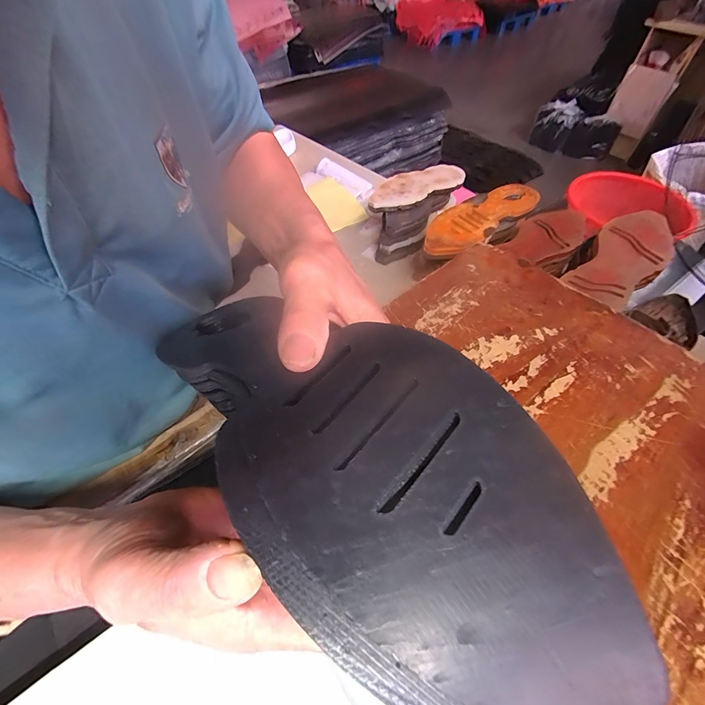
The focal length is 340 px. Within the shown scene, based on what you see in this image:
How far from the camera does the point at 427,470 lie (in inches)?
4.75

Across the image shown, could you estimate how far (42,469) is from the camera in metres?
0.24

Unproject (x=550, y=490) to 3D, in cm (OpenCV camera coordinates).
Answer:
(6.8, 4.7, 11.8)

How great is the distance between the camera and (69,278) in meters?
0.18

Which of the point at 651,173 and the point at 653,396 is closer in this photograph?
the point at 653,396

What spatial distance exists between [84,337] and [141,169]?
0.11 metres

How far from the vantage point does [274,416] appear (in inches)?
5.41

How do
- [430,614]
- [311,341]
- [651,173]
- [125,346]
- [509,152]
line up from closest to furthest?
1. [430,614]
2. [311,341]
3. [125,346]
4. [651,173]
5. [509,152]

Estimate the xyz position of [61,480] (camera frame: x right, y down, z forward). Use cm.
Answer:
(-23.0, 10.1, 27.1)

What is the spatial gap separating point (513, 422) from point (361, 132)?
1.64 meters

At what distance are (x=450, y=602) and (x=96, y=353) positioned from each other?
23.7cm

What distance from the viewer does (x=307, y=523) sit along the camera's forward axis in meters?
0.11

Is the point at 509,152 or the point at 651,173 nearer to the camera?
the point at 651,173

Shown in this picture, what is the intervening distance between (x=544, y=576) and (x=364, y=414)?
76 millimetres

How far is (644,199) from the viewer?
1.22m

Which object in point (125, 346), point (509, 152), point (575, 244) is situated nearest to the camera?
point (125, 346)

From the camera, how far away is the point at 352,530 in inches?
4.32

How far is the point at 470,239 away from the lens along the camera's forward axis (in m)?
0.59

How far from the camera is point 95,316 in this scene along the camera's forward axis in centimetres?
19.9

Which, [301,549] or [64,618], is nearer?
[301,549]

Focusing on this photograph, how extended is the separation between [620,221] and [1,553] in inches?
32.92

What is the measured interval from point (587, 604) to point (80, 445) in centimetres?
29.7

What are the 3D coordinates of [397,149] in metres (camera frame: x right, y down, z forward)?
(0.206, -0.925, 1.565)
